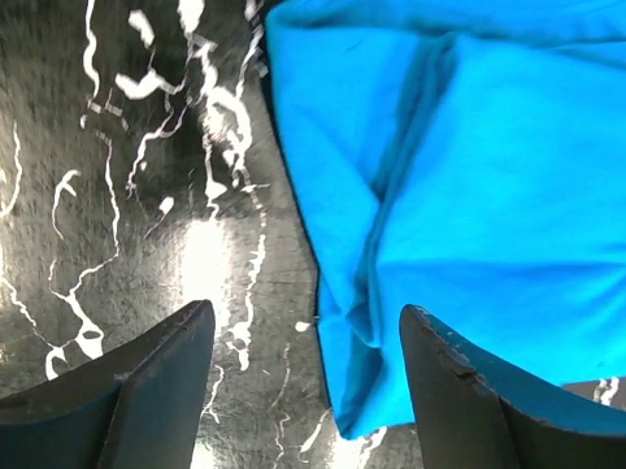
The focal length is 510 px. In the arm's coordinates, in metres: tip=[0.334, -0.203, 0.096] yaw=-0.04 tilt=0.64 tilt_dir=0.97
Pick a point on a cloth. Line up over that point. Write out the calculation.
Cloth: at (498, 133)
Going straight down, the gripper lands at: (237, 233)
Gap right in the picture ≈ 0.109 m
Gap up in the picture ≈ 0.045 m
Picture right, in the arm's axes = (cos(yaw), sin(yaw)) = (cos(-0.04), sin(-0.04)) = (0.999, -0.040)
Picture up, in the arm's axes = (-sin(yaw), cos(yaw)) = (0.040, 0.999)
Move = gap right · picture right + gap up · picture up = 0.109 · (0.999, -0.040) + 0.045 · (0.040, 0.999) = (0.111, 0.041) m
Goal = tip + move = (0.334, -0.203) + (0.111, 0.041) = (0.445, -0.162) m
Distance to move = √(0.111² + 0.041²) = 0.118 m
Lined up to begin with (within 0.02 m)? 0.118 ≥ 0.02, so no
